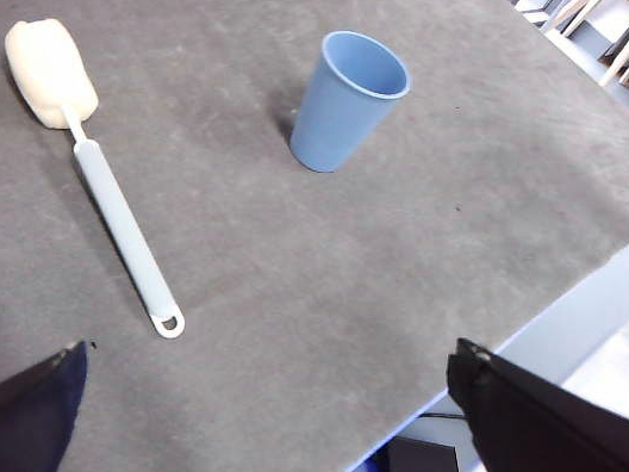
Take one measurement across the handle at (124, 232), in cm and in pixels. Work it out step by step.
True span ≈ 16.5 cm
Edges: (80, 141), (176, 337)
Apparent span = √((176 − 80)² + (337 − 141)²) = 218 px
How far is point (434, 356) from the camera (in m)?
0.441
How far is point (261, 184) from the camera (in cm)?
48.5
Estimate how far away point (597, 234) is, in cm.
63.1
